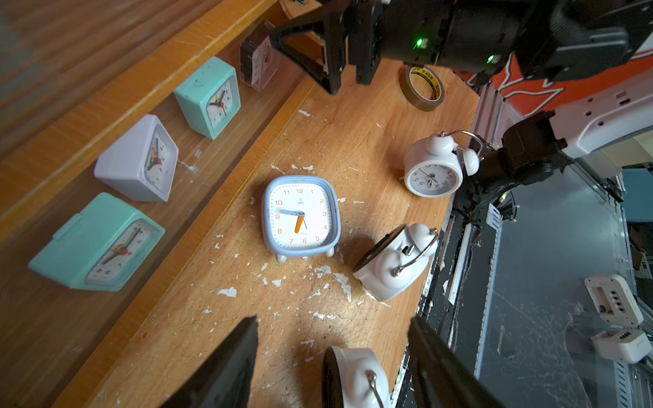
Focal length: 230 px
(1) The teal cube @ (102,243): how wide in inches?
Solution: 2.6 inches
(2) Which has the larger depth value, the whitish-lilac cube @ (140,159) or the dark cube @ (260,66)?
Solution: the dark cube
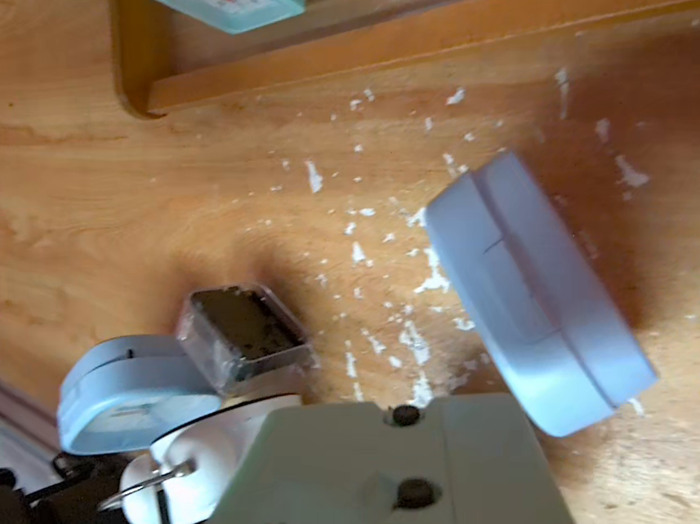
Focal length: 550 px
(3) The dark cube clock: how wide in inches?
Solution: 2.6 inches
